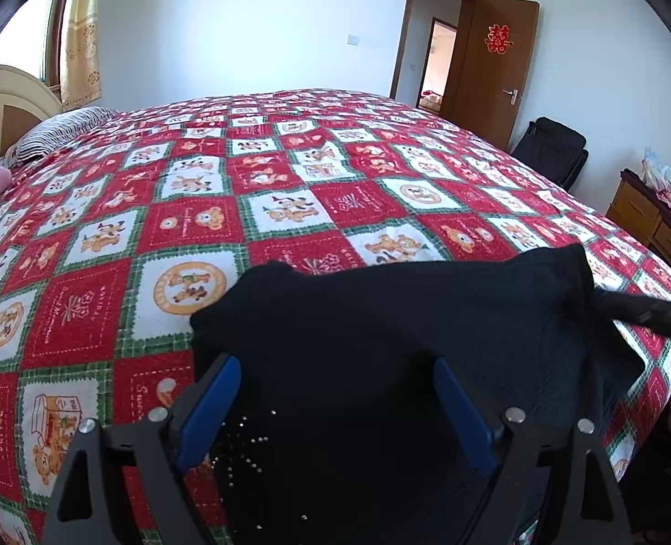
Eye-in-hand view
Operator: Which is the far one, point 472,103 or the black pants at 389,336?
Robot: Point 472,103 is the more distant one.
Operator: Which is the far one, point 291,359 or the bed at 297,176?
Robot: The bed at 297,176 is the more distant one.
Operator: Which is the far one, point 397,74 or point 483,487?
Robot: Point 397,74 is the more distant one.
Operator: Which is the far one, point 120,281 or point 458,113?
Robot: Point 458,113 is the more distant one.
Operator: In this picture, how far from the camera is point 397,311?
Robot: It's 0.135 m away.
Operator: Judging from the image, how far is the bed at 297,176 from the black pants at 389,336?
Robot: 0.273 m
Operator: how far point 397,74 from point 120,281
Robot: Close to 2.782 m.
